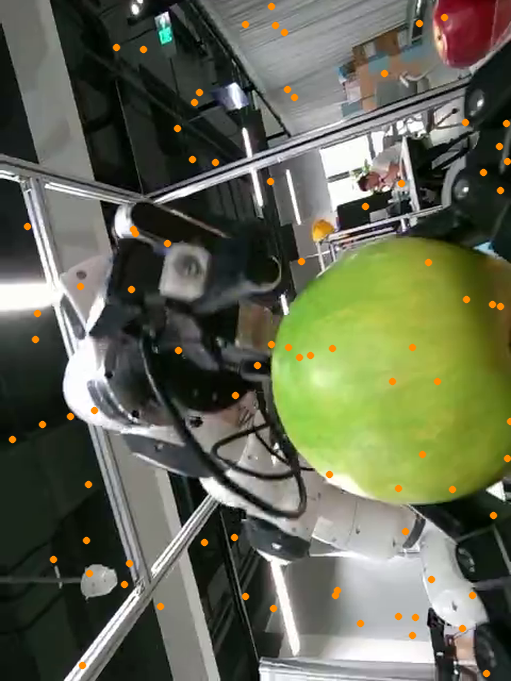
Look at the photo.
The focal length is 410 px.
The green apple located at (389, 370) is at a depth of 10 centimeters.
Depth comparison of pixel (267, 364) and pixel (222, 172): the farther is pixel (222, 172).
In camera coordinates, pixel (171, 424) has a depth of 26 centimeters.
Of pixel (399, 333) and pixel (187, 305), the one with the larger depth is pixel (187, 305).
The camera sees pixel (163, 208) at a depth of 23 centimeters.
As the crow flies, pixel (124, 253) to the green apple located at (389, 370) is 16 centimeters.
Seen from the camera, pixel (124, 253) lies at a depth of 21 centimeters.
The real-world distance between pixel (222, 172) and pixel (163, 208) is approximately 124 centimeters.
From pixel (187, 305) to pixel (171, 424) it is 9 centimeters.
